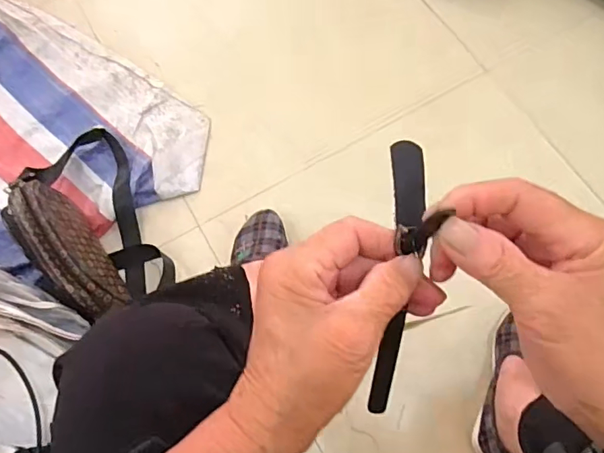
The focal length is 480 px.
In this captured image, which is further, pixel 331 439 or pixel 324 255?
pixel 331 439

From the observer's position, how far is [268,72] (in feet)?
3.02

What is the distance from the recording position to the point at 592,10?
94.7 centimetres

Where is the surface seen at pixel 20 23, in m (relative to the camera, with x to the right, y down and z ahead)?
(-0.557, -0.401, 0.945)

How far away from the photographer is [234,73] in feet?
3.01

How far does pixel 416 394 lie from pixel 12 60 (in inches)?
37.56

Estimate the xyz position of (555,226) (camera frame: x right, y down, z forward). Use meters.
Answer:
(0.112, 0.000, 0.211)

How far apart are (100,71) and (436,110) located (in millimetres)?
636

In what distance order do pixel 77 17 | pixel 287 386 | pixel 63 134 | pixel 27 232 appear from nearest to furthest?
pixel 287 386, pixel 27 232, pixel 63 134, pixel 77 17

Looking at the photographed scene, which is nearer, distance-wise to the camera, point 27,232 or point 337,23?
point 27,232

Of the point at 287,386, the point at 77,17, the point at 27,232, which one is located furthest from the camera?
the point at 77,17

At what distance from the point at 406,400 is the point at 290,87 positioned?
0.59 metres

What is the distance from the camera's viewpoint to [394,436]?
691 millimetres

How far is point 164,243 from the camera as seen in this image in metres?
0.80

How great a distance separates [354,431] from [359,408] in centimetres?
3.3

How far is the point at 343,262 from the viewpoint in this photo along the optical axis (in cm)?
23.4

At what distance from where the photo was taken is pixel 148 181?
0.83 metres

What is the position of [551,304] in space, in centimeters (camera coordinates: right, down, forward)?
(10.3, 3.2, 19.8)

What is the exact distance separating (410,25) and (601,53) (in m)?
0.37

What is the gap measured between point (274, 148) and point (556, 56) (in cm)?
58.4

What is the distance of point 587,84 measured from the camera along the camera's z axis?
0.92 m

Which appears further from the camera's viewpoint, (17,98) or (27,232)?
(17,98)

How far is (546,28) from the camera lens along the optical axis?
0.94 meters
